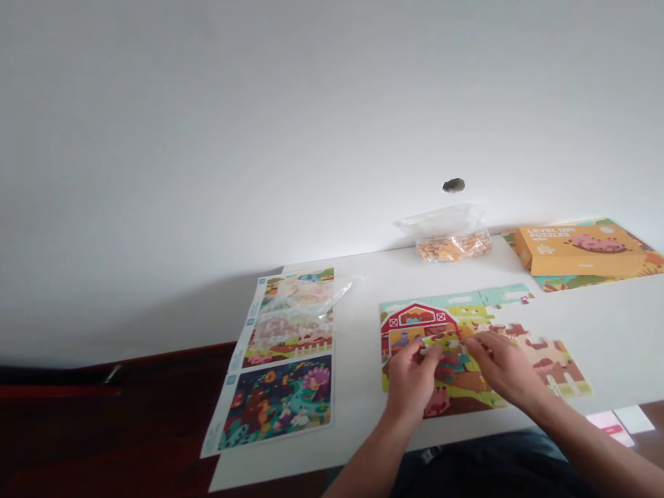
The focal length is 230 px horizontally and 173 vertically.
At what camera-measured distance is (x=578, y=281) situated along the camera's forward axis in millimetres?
318

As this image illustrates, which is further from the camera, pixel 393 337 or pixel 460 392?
pixel 393 337

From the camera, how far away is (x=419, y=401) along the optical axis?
264 mm

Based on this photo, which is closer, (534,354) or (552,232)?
(534,354)

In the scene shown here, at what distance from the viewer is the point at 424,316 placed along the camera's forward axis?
1.344 feet

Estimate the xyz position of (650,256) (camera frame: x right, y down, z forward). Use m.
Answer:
(0.666, 0.026, 0.277)

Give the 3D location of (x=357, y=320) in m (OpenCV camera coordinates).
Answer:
(0.050, 0.184, 0.464)

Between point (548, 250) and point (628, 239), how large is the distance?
0.179m

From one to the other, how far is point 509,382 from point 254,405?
15.30 inches

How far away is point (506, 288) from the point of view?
1.228 ft

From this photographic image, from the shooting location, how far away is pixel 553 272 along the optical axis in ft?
1.112

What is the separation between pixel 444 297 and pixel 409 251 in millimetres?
173

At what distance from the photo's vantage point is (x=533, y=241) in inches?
14.33

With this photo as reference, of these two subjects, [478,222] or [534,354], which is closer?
[534,354]

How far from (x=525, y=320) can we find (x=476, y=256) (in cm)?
19.3

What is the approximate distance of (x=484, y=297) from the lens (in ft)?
1.255

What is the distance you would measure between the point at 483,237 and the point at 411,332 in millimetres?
305

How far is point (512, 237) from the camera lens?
447 mm

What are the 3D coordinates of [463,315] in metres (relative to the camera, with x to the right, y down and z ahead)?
(0.237, 0.170, 0.377)

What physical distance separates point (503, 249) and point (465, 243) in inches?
4.16

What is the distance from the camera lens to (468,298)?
1.297ft
